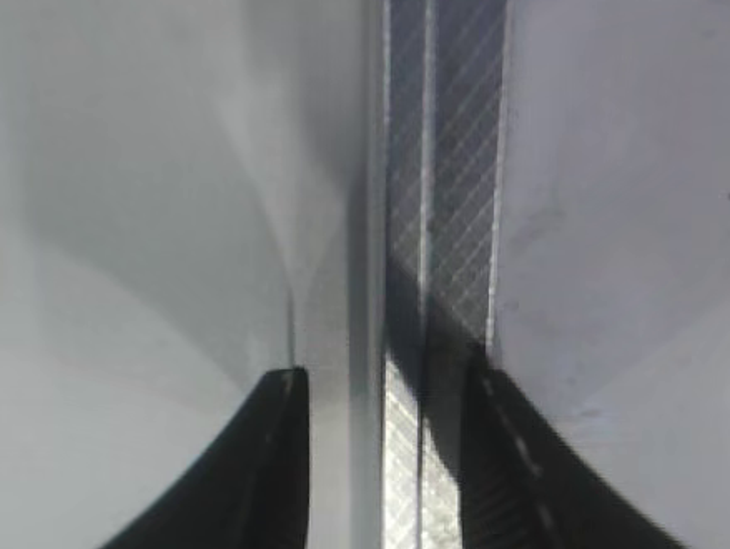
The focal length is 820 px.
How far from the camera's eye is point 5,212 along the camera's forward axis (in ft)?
0.37

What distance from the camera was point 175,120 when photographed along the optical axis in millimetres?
109

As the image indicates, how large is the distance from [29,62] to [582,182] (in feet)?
0.25

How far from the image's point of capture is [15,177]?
110 millimetres

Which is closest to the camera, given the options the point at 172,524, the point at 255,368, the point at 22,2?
the point at 172,524

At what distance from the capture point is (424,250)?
0.12 m

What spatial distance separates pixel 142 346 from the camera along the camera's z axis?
12.4cm

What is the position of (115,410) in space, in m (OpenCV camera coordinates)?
(-0.038, 0.021, 0.128)

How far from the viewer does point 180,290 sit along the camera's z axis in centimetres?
12.1

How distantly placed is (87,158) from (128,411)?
4.1 centimetres

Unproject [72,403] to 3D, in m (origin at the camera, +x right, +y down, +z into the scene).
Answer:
(-0.044, 0.019, 0.126)

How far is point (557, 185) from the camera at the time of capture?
4.54 inches

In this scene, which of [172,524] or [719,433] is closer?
[172,524]

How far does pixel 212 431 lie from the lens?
13.2 centimetres

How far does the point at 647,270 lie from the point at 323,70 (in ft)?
0.19

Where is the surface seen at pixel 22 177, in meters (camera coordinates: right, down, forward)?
(-0.046, -0.013, 0.110)

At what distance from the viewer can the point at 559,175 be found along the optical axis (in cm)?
11.5

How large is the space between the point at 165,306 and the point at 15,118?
1.31 inches

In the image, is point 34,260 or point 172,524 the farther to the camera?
point 34,260

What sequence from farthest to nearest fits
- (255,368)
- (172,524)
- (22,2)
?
(255,368)
(22,2)
(172,524)

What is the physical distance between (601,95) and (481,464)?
0.05 metres

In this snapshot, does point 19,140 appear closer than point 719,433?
Yes

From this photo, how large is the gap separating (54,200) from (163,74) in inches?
0.92
